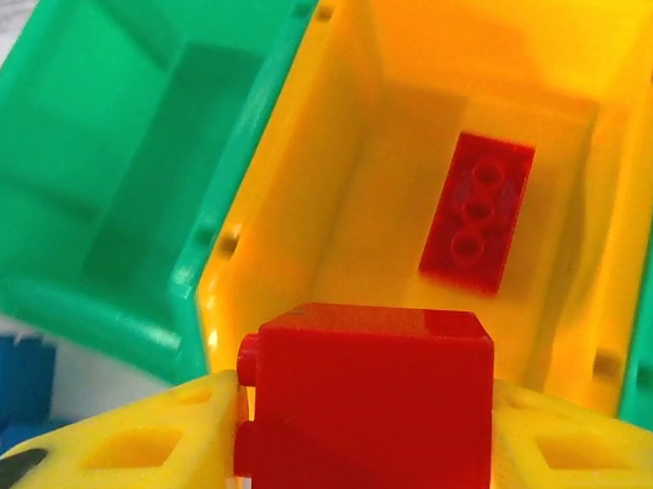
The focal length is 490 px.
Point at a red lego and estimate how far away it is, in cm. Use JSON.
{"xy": [374, 405], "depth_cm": 7.7}
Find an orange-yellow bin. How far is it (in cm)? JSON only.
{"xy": [427, 46], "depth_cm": 21.2}
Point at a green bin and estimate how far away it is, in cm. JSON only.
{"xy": [104, 149], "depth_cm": 24.5}
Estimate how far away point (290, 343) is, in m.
0.079
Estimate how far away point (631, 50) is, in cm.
16.9
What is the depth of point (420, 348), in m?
0.076
